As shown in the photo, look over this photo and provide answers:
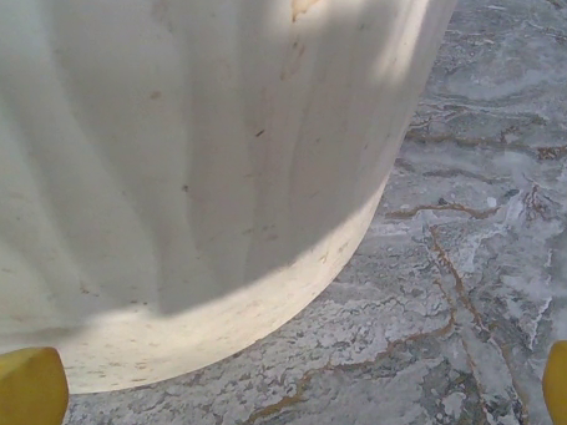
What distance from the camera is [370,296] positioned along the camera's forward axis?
0.570ft

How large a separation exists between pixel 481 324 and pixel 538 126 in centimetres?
11.3

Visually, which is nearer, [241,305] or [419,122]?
[241,305]

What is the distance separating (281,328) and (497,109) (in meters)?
0.154

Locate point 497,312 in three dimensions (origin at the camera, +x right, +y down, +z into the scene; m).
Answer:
(0.076, 0.035, 0.170)

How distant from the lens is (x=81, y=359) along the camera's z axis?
0.122 metres

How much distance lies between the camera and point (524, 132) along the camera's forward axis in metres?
0.224

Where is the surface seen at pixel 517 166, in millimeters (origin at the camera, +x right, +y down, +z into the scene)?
(104, -20, 211)

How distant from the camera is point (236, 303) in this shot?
123 millimetres

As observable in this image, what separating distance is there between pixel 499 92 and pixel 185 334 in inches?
7.85

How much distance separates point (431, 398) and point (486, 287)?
0.047 meters

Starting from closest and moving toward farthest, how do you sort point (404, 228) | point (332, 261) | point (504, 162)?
1. point (332, 261)
2. point (404, 228)
3. point (504, 162)

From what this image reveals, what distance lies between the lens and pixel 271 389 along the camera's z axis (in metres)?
0.155

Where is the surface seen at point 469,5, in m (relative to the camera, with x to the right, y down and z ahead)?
(0.114, -0.127, 0.288)

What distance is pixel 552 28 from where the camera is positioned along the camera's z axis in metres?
0.276

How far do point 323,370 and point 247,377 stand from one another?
0.079ft

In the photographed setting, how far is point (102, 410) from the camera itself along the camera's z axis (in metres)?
0.150

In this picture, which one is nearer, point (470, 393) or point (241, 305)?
point (241, 305)

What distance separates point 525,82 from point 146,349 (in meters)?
0.225

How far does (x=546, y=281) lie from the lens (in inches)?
7.01

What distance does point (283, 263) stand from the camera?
0.119m

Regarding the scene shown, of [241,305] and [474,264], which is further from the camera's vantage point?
[474,264]

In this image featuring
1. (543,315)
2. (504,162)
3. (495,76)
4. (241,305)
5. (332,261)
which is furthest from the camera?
(495,76)
